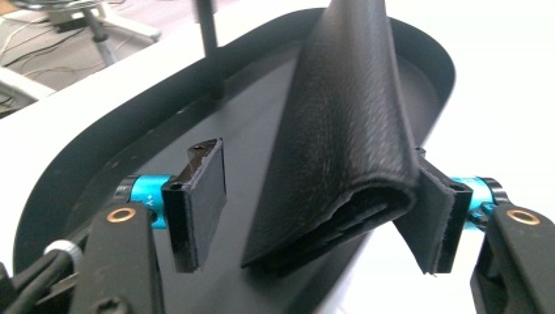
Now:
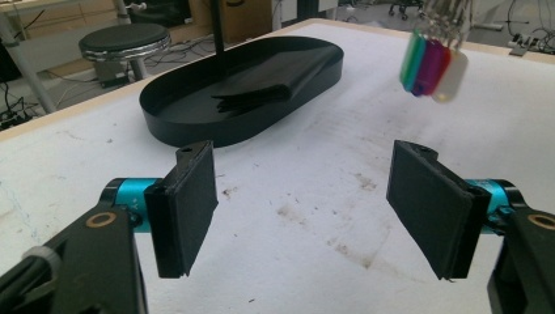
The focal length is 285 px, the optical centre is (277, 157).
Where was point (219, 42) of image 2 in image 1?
[209, 37]
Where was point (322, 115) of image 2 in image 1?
hidden
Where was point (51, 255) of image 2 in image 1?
on the gripper
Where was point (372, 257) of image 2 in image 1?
out of view
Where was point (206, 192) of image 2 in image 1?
on the gripper
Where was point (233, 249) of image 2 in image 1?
out of view
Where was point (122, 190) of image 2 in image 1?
on the gripper
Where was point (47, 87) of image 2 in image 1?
out of view
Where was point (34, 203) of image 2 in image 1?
out of view
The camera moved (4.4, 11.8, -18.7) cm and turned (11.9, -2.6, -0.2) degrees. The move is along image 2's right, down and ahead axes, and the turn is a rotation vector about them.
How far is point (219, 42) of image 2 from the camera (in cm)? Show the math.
In image 1: (209, 37)
Lens distortion: small
Corrected for the turn = (209, 37) rotated by (-11.9, 2.6, 0.2) degrees = (227, 103)
Parallax in y = 103 - 42 = 61 px
Pixels from centre = 103 - 157 = -54 px
Depth = (focal length · move down - pixels from centre · move ahead) / parallax = (285 · 11.8 - (-54) · (-18.7)) / 61 = (3363 - 1009.8) / 61 = 2353.2 / 61 = 38.6 cm
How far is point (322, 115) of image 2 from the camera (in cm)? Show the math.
In image 1: hidden, so can't triangulate
Depth by eye ≈ 32.5 cm
